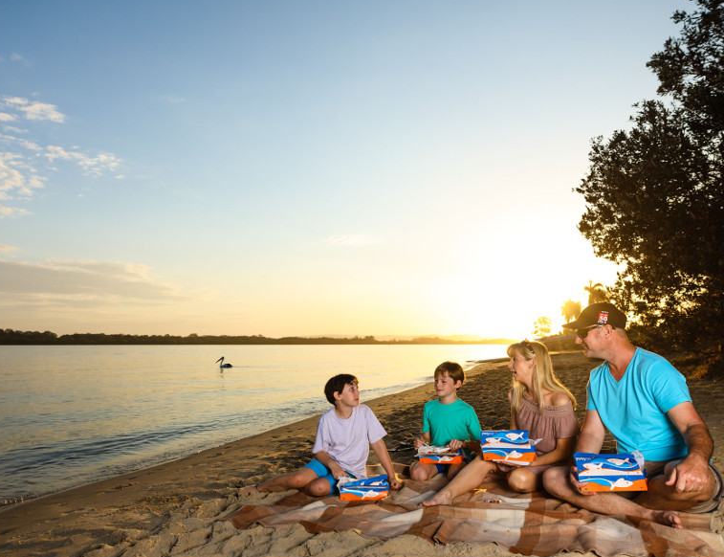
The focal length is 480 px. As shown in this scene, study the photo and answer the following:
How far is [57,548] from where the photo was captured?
13.9 feet

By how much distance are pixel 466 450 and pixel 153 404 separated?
1598cm

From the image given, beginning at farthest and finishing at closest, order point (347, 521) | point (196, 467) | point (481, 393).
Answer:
point (481, 393) → point (196, 467) → point (347, 521)

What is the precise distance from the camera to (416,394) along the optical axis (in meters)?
19.0

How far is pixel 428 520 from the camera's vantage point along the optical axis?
4.04 meters

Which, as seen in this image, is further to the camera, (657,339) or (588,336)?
(657,339)

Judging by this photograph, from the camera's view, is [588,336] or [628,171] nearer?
[588,336]

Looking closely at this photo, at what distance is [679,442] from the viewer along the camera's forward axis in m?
3.82

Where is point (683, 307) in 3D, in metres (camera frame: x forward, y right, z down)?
(12.54, 8.32, 0.76)

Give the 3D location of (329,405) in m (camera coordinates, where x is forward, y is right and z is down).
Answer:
(18.02, -1.21, 4.71)

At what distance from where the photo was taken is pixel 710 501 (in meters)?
3.56

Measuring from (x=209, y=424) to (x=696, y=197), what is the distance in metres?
14.0

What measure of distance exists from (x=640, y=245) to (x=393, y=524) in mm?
12051

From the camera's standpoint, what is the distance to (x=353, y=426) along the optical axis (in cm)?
531

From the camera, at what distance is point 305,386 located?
82.7 feet

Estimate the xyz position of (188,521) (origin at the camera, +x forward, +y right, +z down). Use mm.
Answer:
(4518, -1610, 2255)

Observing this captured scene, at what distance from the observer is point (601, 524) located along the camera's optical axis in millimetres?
3670

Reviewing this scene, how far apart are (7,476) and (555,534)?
970 centimetres

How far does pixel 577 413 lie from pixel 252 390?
16496 millimetres

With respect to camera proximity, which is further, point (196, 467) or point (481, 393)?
point (481, 393)

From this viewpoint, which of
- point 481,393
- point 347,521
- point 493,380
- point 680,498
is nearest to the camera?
point 680,498

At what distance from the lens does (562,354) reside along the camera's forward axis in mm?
38134

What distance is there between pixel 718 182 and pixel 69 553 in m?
13.7
